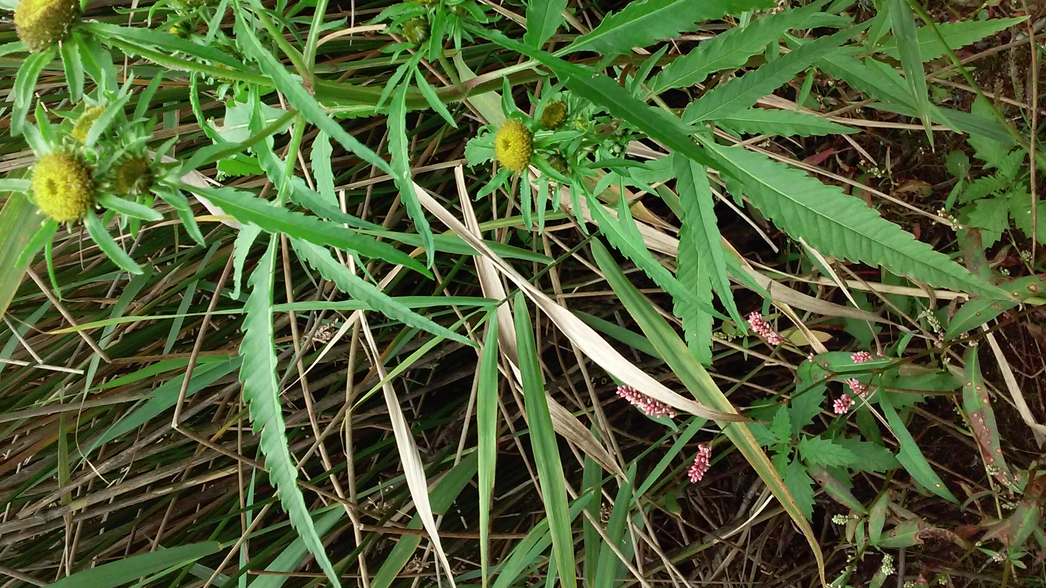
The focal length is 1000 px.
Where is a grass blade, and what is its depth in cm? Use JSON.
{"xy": [702, 387], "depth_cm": 34.4}
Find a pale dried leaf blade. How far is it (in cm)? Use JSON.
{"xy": [580, 327], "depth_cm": 34.4}
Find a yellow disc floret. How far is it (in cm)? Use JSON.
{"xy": [47, 12], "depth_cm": 24.3}
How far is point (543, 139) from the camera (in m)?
0.279
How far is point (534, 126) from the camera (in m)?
0.279
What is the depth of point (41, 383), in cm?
45.2
